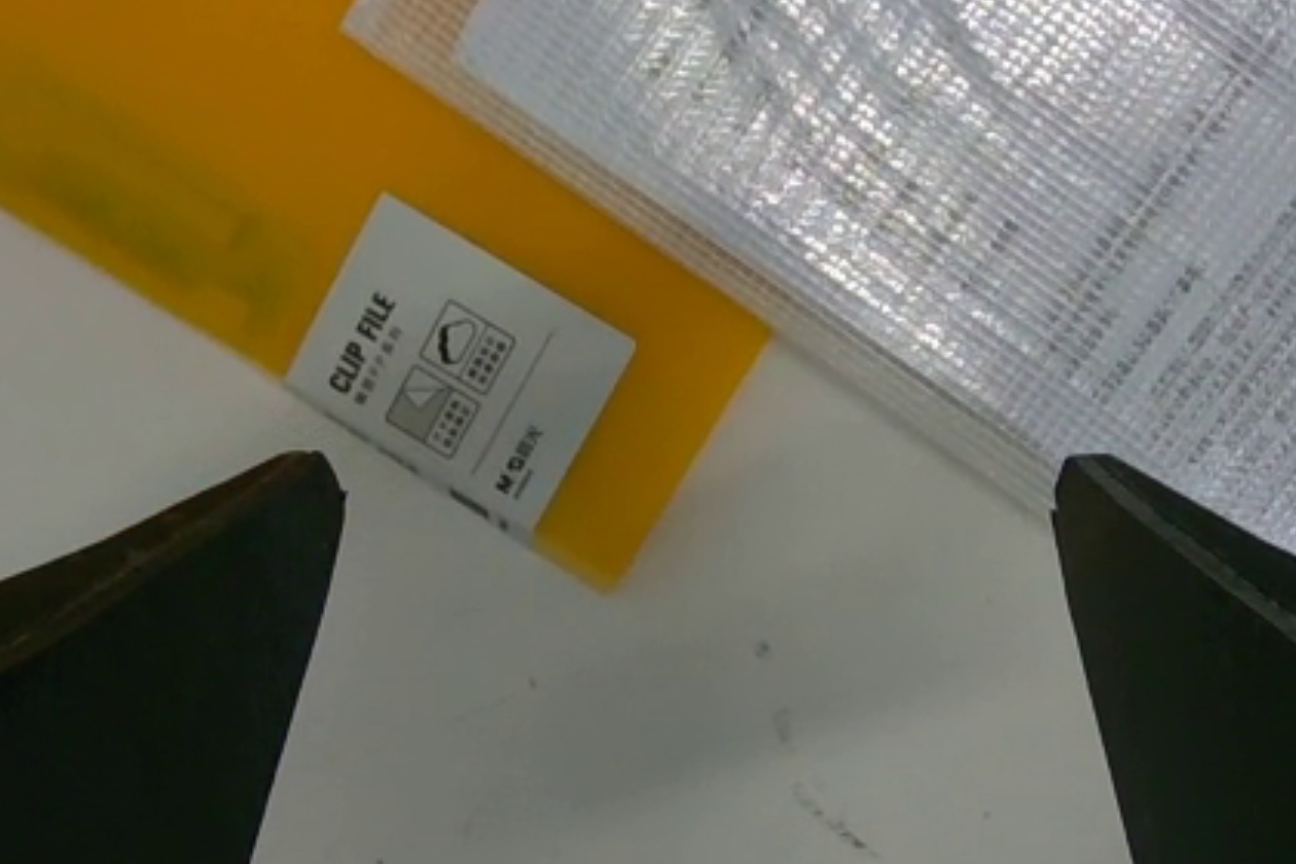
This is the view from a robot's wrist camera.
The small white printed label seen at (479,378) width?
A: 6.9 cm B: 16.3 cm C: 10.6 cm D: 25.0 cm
A: 6.9 cm

